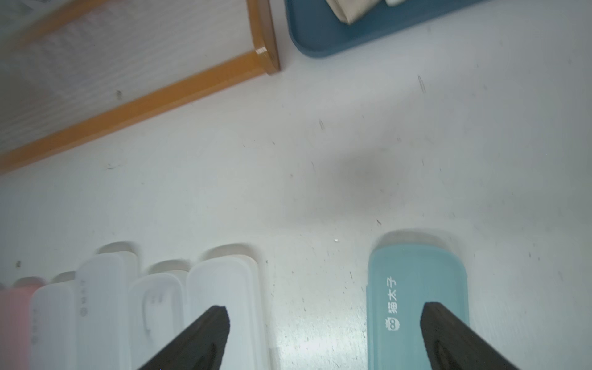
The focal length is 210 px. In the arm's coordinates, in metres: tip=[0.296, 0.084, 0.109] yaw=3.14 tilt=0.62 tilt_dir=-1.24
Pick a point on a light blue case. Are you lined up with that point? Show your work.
Light blue case: pixel (416, 274)
Spot straight below the gripper: (335, 262)
Gap right in the image ≈ 0.068 m
Gap up in the image ≈ -0.006 m
Image right, in the arm's axes = (cos(yaw), sin(yaw)) = (cos(3.14), sin(3.14)) = (-1.000, 0.002)
Image up, in the arm's axes = (-sin(yaw), cos(yaw)) = (-0.002, -1.000)
Move = gap right * image right + gap up * image up = 0.068 * (-1.000, 0.002) + (-0.006) * (-0.002, -1.000) = (-0.068, 0.006) m
Target = tip + move = (0.296, 0.084) + (-0.068, 0.006) = (0.228, 0.090) m
Distance to move = sqrt((-0.068)^2 + 0.006^2) = 0.068 m
Lined up (within 0.02 m)? 0.068 >= 0.02, so no
